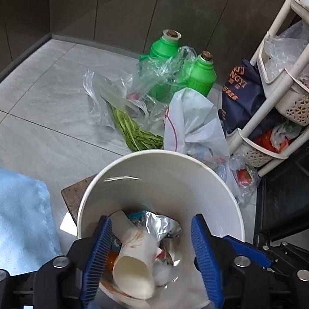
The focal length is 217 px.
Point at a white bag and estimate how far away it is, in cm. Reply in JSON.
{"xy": [193, 123], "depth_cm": 70.1}
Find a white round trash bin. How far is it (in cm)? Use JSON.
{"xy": [158, 165], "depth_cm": 28.6}
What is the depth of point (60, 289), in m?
0.06
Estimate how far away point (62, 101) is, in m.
0.86
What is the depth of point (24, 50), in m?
0.89
